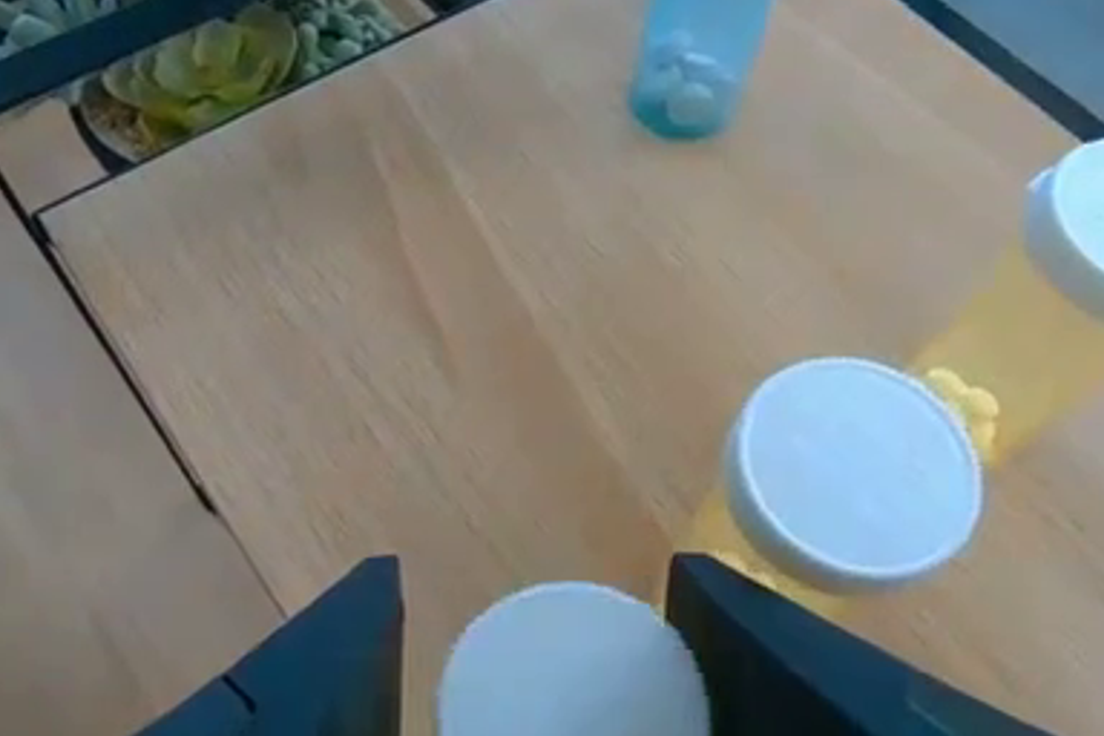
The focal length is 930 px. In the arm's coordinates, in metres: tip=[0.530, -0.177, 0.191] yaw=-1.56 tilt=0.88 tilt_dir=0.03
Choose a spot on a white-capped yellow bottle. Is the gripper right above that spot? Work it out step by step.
White-capped yellow bottle: pixel (570, 725)
Spot straight below the gripper: (532, 690)
Offset right in the image ≈ 0.000 m
Offset up in the image ≈ -0.018 m
Image right, in the arm's axes = (cos(yaw), sin(yaw)) = (cos(-1.56), sin(-1.56)) = (0.011, -1.000)
Image up, in the arm's axes = (-sin(yaw), cos(yaw)) = (1.000, 0.011)
Move = offset right × image right + offset up × image up = 0.000 × (0.011, -1.000) + (-0.018) × (1.000, 0.011) = (-0.018, 0.000) m
New position = tip + move = (0.530, -0.177) + (-0.018, 0.000) = (0.512, -0.177) m
Length of the move = √((-0.018)² + 0.000²) = 0.018 m
Lined up (within 0.02 m)? 0.018 < 0.02, so yes
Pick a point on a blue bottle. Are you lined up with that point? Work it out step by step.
Blue bottle: pixel (700, 18)
Spot straight below the gripper: (532, 690)
Offset right in the image ≈ 0.034 m
Offset up in the image ≈ 0.121 m
Image right, in the arm's axes = (cos(yaw), sin(yaw)) = (cos(-1.56), sin(-1.56)) = (0.011, -1.000)
Image up, in the arm's axes = (-sin(yaw), cos(yaw)) = (1.000, 0.011)
Move = offset right × image right + offset up × image up = 0.034 × (0.011, -1.000) + 0.121 × (1.000, 0.011) = (0.121, -0.033) m
New position = tip + move = (0.530, -0.177) + (0.121, -0.033) = (0.651, -0.210) m
Length of the move = √(0.121² + (-0.033)²) = 0.125 m
Lined up (within 0.02 m)? 0.125 ≥ 0.02, so no
